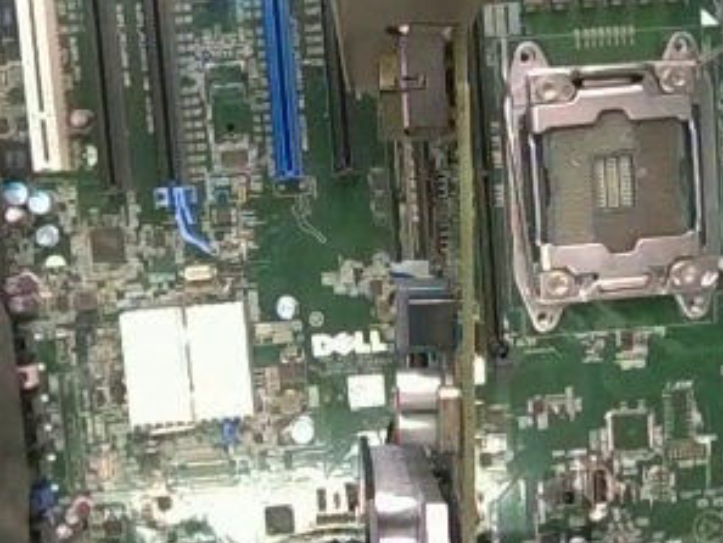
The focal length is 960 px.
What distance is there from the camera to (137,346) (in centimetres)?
34.1

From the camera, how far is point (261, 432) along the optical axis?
0.35m

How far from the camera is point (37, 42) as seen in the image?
0.33 meters

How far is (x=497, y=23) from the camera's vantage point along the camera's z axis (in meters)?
0.34

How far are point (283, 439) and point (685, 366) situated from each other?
151 mm

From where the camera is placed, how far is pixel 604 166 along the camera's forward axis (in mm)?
345

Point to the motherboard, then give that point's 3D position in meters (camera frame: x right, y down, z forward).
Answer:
(200, 259), at (-0.057, -0.004, 0.344)

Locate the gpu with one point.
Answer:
(422, 310)

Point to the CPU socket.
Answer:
[617,176]

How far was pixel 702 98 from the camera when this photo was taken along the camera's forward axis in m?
0.34

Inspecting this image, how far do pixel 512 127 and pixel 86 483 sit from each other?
20.0cm

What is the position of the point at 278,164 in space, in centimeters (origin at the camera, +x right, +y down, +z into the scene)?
(-2.9, -3.7, 33.7)

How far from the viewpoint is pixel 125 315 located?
341 millimetres

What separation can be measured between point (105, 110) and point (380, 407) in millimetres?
144

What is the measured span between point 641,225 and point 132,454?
20.2 centimetres

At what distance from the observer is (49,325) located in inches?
13.52

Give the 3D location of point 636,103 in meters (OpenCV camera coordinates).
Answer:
(0.098, -0.060, 0.342)
